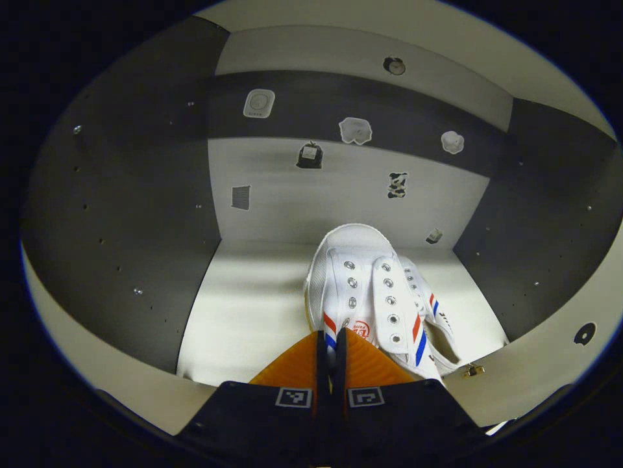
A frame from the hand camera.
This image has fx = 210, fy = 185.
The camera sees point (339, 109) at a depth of 24 centimetres.
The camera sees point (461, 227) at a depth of 38 centimetres.
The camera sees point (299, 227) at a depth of 37 centimetres.
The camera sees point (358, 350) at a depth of 10 centimetres.
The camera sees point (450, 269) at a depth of 36 centimetres.
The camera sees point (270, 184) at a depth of 32 centimetres.
